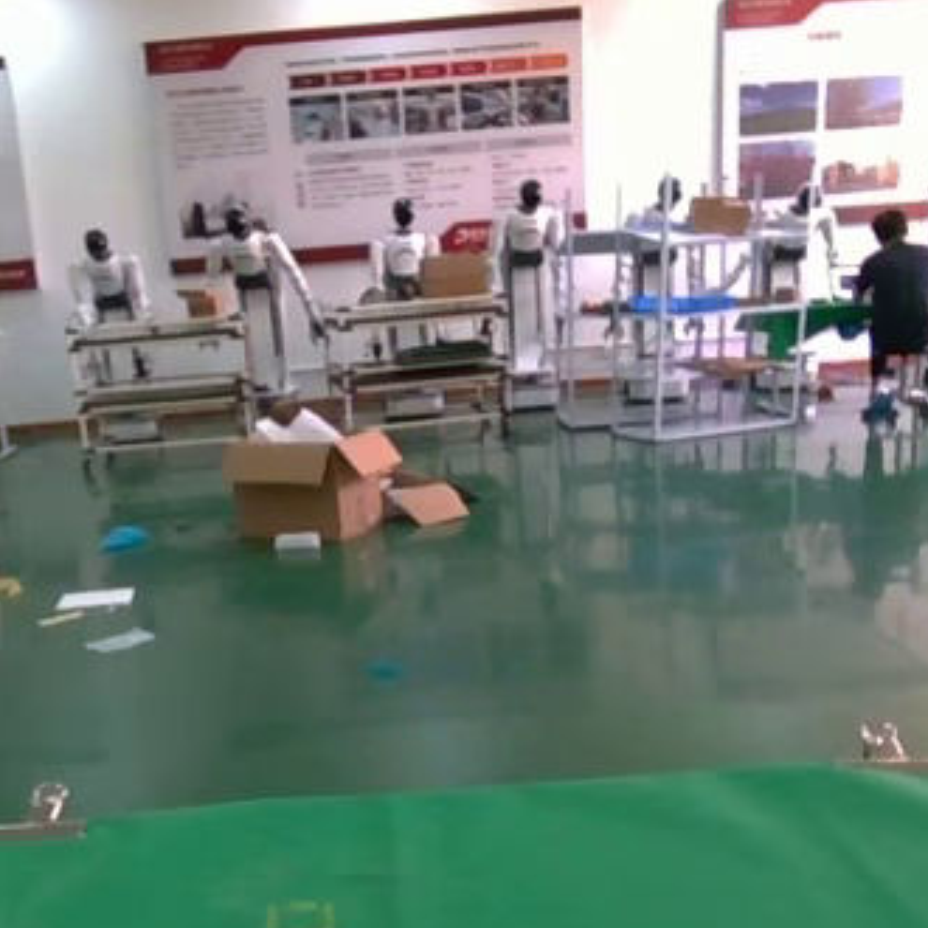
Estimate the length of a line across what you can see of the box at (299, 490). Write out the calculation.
Physical size ≈ 59.9 cm
Opposite edges: (234, 496), (380, 483)
Apparent size = √((380 - 234)² + (496 - 483)²) = 147 px
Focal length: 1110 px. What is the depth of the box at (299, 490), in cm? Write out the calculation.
Depth = focal length × physical size / apparent size = 1110 × 59.9 / 147 = 452.3 cm
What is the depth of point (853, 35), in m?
6.037
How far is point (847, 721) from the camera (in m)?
2.796
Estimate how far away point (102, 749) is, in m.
2.955
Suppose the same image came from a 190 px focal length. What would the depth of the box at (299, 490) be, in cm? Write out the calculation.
Depth = focal length × physical size / apparent size = 190 × 59.9 / 147 = 77.4 cm
